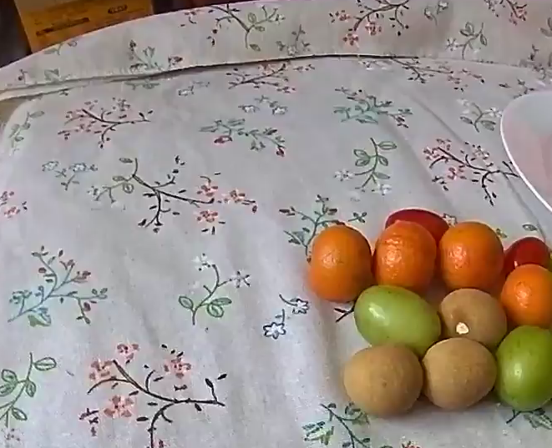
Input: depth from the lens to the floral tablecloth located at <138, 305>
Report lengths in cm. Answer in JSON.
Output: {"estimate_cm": 27.0}
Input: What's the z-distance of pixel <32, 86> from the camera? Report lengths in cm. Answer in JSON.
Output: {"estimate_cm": 40.5}
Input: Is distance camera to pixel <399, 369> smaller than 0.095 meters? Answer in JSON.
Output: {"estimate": false}
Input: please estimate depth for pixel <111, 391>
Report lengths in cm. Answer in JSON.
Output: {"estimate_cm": 23.6}
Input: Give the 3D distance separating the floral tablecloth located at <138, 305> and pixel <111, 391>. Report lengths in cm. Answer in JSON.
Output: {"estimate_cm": 4.6}
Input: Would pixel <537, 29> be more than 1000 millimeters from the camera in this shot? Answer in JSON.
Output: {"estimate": false}
